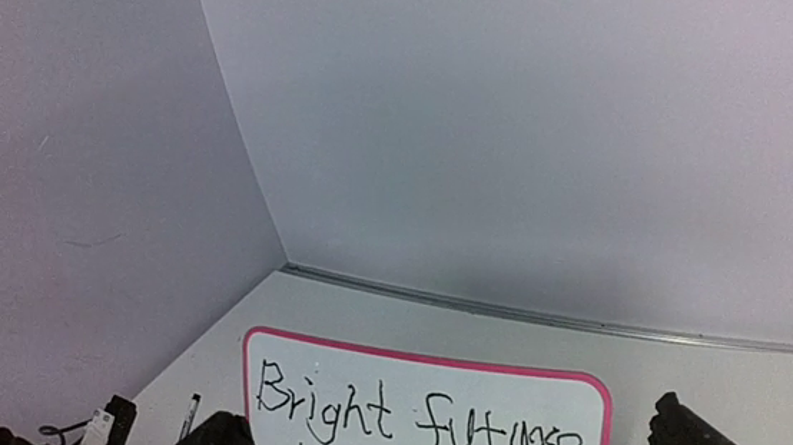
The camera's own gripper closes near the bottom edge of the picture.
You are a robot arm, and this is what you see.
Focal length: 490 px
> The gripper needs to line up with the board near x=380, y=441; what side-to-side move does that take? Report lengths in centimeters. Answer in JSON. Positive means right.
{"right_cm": -5.8}
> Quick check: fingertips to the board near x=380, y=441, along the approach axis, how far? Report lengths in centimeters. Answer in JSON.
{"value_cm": 18.1}
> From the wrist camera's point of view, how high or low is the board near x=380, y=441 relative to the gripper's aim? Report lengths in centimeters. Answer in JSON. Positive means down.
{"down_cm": 26.4}
